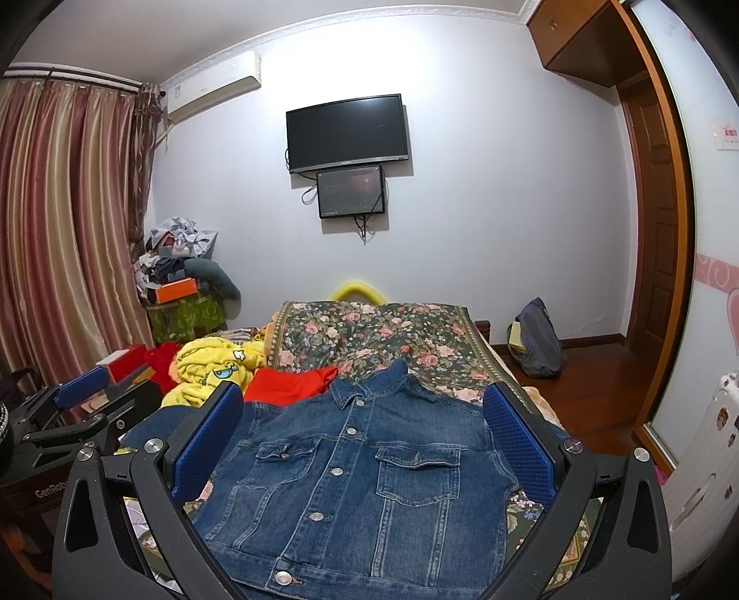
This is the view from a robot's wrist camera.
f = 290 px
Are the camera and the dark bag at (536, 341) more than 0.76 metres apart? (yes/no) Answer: Yes.
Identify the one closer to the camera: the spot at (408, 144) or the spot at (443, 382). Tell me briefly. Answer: Closer: the spot at (443, 382)
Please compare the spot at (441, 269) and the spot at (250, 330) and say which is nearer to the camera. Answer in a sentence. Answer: That would be the spot at (250, 330).
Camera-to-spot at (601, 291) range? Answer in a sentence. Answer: It's roughly 1.50 metres from the lens.
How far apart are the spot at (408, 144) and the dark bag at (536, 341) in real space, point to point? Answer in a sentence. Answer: That's roughly 1.38 metres.
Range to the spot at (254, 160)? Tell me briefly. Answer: About 1.63 metres from the camera.
